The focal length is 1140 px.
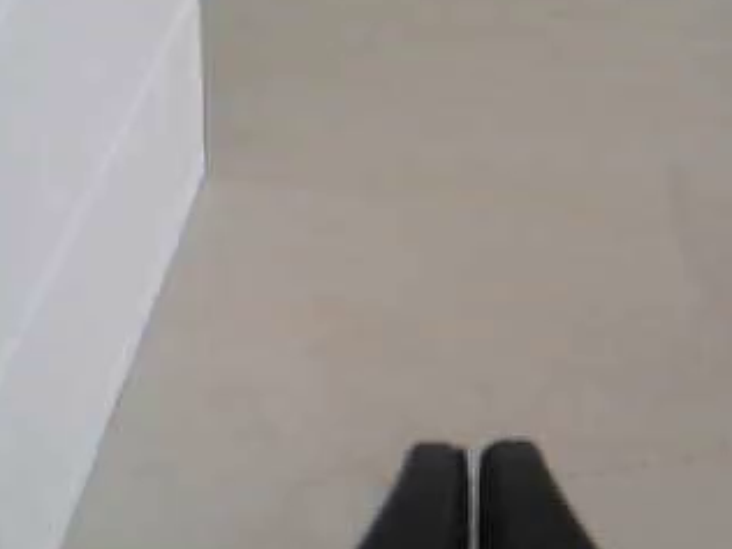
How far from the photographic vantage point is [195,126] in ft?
1.468

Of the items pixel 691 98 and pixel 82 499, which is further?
pixel 691 98

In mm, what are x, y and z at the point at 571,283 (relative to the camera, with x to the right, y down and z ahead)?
(77, 4, 423)

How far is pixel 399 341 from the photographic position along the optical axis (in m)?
0.391

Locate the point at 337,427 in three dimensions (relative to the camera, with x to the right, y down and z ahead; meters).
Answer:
(-0.009, 0.047, 0.358)

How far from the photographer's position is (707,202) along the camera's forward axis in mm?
474

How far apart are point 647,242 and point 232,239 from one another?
0.162m

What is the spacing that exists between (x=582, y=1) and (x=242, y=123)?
0.237m

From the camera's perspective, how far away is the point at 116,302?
1.150 ft

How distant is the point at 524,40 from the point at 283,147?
16.8 centimetres

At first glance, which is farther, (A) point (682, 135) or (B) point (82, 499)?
(A) point (682, 135)

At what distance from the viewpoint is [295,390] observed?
0.370 m

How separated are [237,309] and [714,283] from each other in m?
0.180

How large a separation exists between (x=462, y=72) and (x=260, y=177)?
13.7 centimetres

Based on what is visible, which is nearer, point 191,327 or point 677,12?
point 191,327

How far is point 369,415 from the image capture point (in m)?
0.363

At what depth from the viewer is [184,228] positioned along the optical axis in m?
0.434

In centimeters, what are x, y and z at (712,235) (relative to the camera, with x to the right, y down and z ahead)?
(14.1, -1.6, 45.5)

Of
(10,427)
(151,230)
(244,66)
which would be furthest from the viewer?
(244,66)

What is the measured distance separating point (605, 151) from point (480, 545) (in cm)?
42.3

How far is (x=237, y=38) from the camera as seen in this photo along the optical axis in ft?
1.835

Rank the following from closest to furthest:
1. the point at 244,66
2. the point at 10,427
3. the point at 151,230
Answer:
the point at 10,427 < the point at 151,230 < the point at 244,66

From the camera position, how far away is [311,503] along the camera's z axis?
334 millimetres
